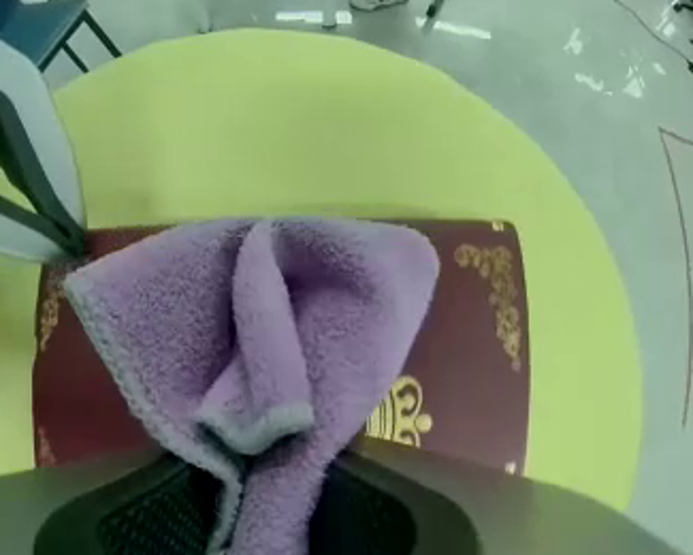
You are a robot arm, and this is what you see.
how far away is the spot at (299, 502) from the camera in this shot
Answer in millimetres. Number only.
77
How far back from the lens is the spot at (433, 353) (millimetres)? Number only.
128
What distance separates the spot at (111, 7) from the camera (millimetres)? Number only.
1033
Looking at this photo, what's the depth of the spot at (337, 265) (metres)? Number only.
0.102
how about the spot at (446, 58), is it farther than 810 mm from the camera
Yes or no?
Yes.
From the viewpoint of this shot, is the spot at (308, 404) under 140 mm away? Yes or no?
Yes.
